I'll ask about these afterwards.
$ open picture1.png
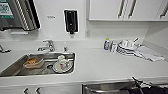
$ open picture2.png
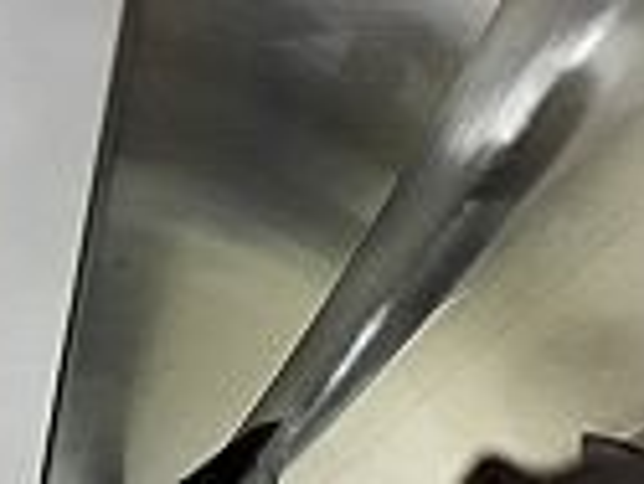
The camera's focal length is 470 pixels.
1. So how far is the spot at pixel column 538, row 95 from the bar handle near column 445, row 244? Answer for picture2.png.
Roughly 2.6 inches
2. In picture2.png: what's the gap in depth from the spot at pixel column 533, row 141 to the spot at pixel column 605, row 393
Roughly 24.4 inches
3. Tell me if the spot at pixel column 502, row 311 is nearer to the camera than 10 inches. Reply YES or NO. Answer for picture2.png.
NO
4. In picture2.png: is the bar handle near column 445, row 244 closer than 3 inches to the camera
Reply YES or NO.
NO
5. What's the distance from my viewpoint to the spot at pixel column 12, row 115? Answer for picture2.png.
Roughly 5.3 inches
